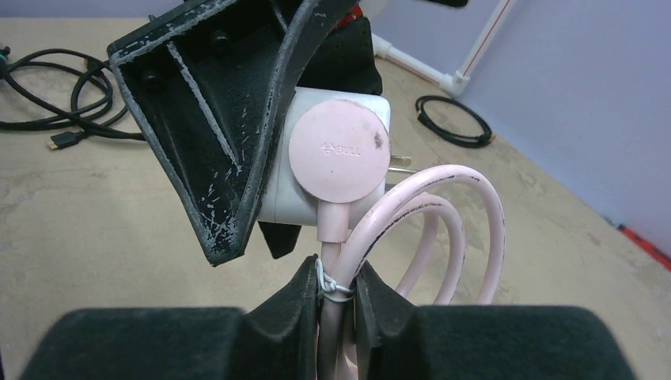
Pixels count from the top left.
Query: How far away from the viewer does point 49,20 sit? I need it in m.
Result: about 0.499m
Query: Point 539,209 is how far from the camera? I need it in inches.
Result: about 20.3in
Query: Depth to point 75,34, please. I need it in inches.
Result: about 19.3in
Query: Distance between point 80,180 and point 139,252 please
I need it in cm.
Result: about 10.6cm
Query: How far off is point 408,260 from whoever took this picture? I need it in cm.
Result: about 38.1cm
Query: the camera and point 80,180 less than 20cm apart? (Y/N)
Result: N
